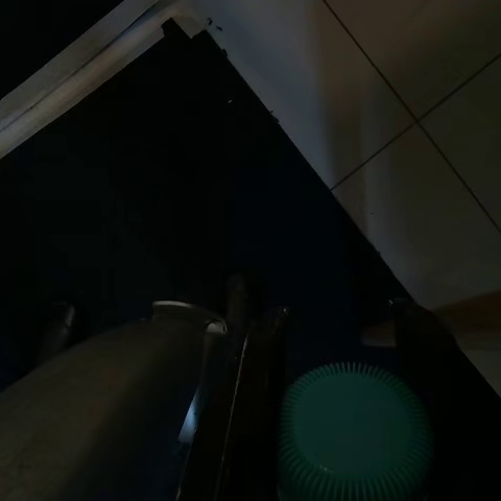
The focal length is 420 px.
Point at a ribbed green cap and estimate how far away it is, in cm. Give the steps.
Pixel: (356, 440)
Edges: (280, 432), (431, 432)
Span in the image = 431 − 280 = 151 px
Physical span ≈ 2.6 cm
Depth = focal length × physical span ÷ span in the image = 420 × 2.6 ÷ 151 = 7.2 cm
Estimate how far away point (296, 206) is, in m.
0.651
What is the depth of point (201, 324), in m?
0.232
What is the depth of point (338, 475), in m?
0.067
